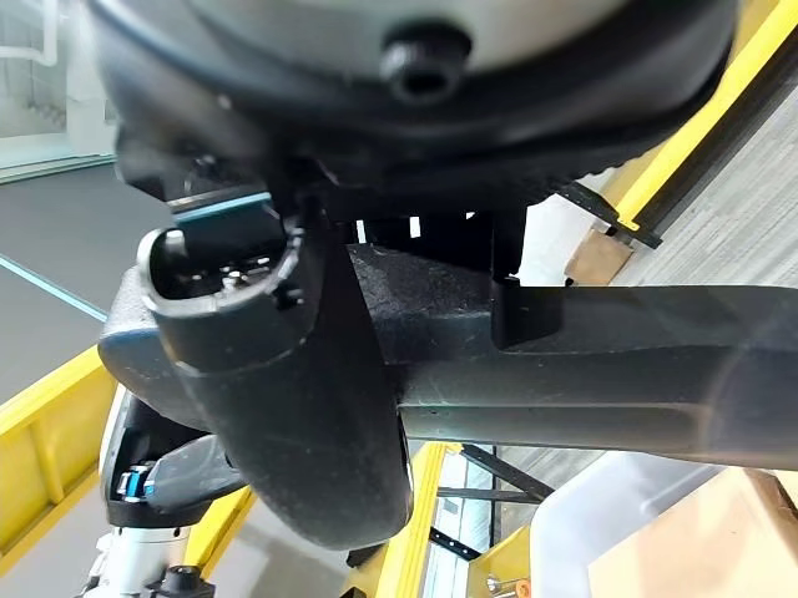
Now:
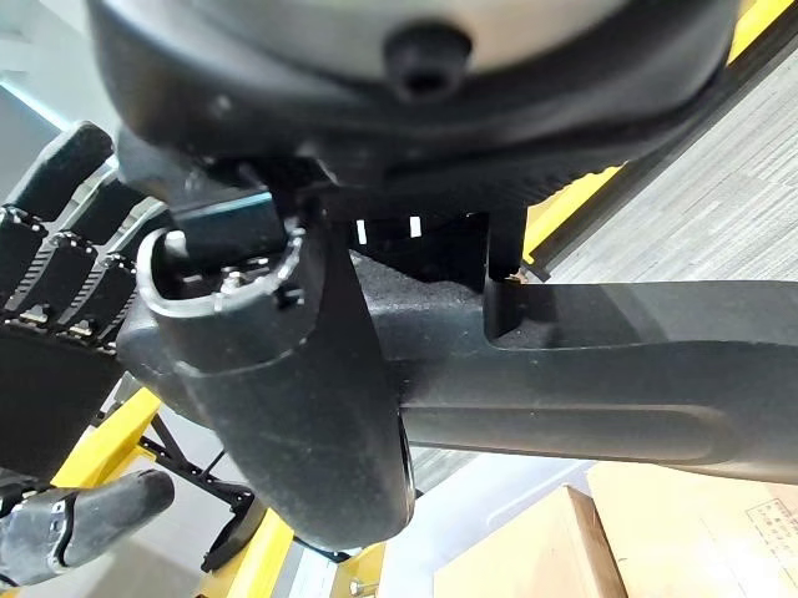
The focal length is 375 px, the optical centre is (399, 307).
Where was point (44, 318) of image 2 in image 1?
hidden
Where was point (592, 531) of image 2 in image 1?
[780, 510]
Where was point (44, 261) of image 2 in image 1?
hidden
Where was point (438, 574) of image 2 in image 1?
[593, 567]
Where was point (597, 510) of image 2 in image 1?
[785, 488]
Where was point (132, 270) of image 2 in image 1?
hidden
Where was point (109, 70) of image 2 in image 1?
on the gripper
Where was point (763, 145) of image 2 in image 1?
out of view
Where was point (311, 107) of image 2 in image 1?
on the gripper
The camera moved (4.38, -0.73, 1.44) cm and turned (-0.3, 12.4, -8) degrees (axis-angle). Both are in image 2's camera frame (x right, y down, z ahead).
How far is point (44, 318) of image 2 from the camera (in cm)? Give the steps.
Same point in image 1: hidden, so can't triangulate
Depth ≈ 15.4 cm
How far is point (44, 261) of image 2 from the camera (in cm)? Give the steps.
Same point in image 1: hidden, so can't triangulate
Depth ≈ 14.8 cm
